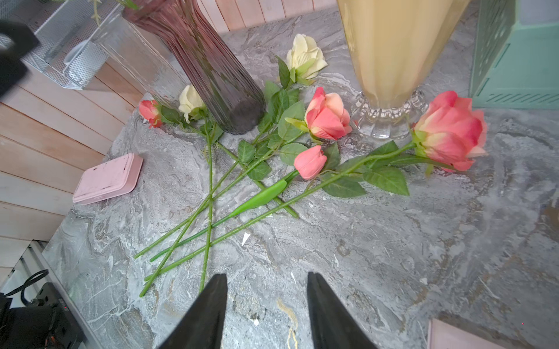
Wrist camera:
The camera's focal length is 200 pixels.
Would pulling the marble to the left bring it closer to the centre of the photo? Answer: yes
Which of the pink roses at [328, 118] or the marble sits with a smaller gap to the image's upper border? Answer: the pink roses
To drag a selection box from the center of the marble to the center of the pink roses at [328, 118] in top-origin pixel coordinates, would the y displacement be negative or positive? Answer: negative
